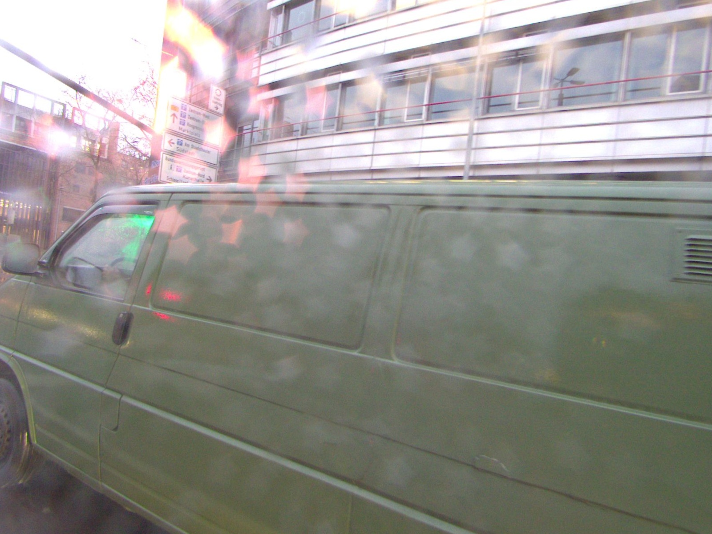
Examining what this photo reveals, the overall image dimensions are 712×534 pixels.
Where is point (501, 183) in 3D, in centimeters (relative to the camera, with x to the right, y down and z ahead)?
(49, -27, 152)

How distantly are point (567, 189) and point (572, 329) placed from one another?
41 cm

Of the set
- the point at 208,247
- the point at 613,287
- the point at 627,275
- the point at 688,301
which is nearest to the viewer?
the point at 688,301

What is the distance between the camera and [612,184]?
134 centimetres

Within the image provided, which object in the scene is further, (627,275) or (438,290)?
(438,290)

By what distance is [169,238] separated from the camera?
2.07 metres

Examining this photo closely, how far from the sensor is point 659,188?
126cm

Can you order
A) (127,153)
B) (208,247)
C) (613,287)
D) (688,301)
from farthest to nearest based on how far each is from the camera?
(127,153) → (208,247) → (613,287) → (688,301)

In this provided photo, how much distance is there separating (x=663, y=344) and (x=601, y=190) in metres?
0.47

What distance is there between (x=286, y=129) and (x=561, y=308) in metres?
1.22

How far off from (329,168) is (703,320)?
1.27m

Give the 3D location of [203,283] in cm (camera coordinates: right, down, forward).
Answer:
(-68, 7, 192)

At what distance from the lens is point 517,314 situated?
4.00ft

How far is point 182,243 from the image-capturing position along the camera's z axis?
2.03 m

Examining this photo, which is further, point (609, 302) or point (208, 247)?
point (208, 247)

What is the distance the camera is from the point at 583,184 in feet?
4.66

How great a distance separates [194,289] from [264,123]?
75 cm

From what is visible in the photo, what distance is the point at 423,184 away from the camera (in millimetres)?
1642

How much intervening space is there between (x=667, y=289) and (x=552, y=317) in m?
0.26

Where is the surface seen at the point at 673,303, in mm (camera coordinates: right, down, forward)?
(849, 95, 1225)

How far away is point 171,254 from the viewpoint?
2.06m

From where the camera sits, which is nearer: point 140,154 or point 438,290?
point 438,290

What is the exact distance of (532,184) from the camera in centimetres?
150
